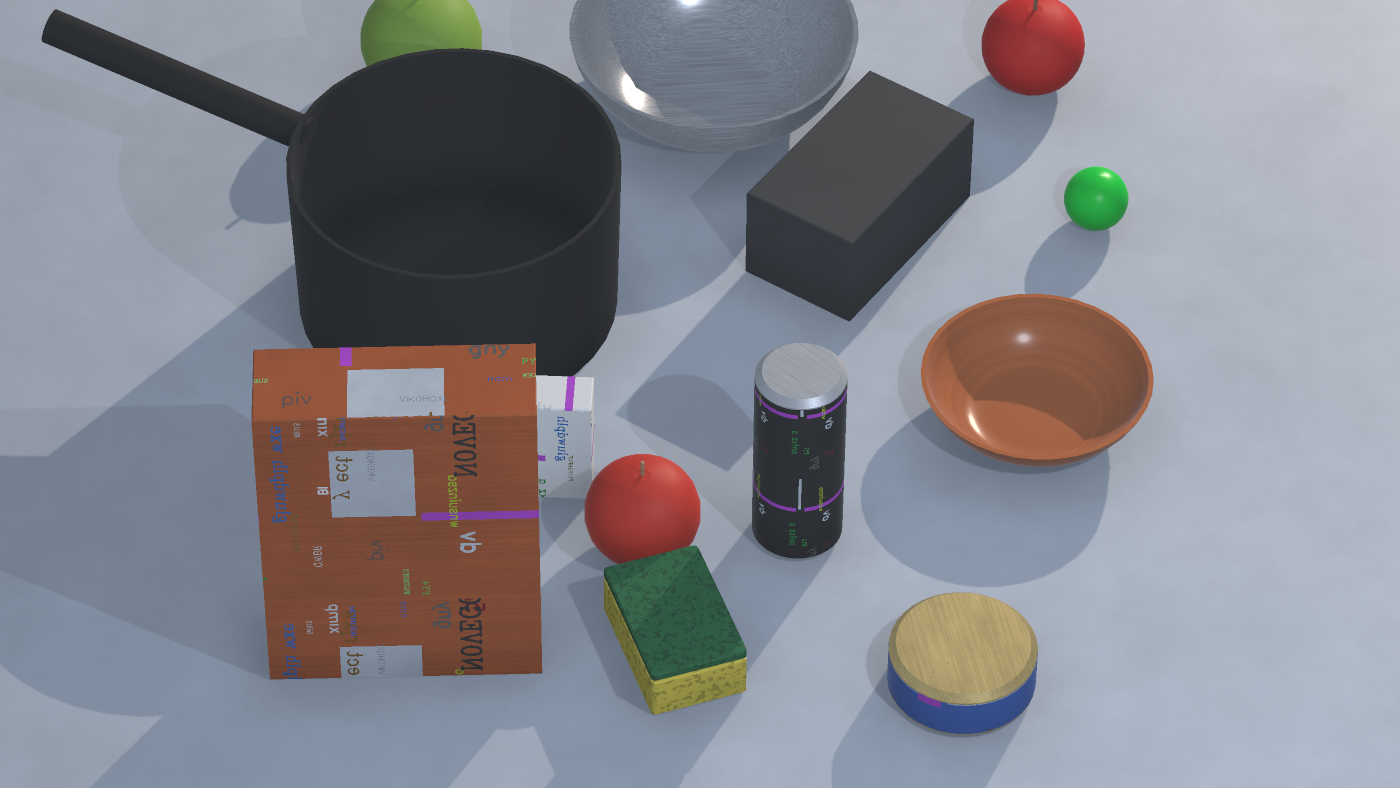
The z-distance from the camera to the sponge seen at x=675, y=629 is 3.25 meters.
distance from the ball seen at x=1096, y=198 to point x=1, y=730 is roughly 0.76 meters
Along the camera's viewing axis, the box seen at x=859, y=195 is 3.46 meters out.
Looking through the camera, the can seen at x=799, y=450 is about 3.27 meters away.
